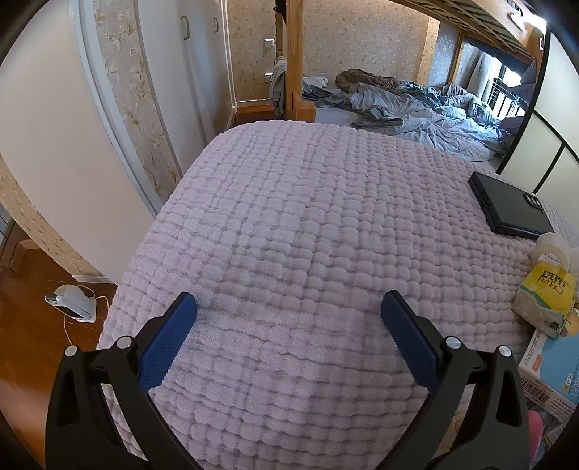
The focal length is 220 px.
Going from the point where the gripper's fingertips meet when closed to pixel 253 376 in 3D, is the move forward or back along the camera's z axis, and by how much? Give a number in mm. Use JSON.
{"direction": "back", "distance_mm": 36}

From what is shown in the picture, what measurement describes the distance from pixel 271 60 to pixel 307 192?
2365mm

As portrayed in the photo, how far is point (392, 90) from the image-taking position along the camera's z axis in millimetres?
1372

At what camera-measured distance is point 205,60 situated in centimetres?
100.3

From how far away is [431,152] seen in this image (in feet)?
0.678

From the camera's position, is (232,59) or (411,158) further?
(232,59)

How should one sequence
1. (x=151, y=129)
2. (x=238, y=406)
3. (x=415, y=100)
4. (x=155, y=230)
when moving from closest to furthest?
(x=238, y=406) < (x=155, y=230) < (x=151, y=129) < (x=415, y=100)

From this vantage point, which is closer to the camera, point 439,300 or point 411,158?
point 439,300

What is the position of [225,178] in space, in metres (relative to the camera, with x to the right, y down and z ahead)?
(-0.052, -0.048, 0.177)

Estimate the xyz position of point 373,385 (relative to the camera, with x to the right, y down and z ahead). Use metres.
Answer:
(0.044, 0.076, 0.089)

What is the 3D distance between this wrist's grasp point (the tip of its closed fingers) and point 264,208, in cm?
6.3

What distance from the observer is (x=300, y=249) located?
13.8cm

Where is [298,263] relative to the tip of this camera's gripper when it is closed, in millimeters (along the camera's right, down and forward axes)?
(6, -19, 1)

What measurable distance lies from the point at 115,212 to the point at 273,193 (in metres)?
0.609

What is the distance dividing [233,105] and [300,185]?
2376 millimetres

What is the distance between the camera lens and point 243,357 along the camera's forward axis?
0.101m

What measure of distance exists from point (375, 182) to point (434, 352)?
0.474 feet

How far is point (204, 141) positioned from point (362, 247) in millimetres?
1279

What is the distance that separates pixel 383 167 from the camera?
185 millimetres

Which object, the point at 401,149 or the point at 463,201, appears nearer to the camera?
the point at 463,201

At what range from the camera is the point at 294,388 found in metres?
0.091

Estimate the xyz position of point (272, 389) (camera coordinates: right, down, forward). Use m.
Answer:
(-0.008, 0.076, 0.091)

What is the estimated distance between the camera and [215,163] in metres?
0.190

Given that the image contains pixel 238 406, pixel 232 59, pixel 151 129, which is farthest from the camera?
pixel 232 59

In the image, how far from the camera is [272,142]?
0.682 feet

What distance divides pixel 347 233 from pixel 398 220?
43mm

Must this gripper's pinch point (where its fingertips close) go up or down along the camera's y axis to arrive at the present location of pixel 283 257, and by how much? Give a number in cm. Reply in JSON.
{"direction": "up", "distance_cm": 2.2}
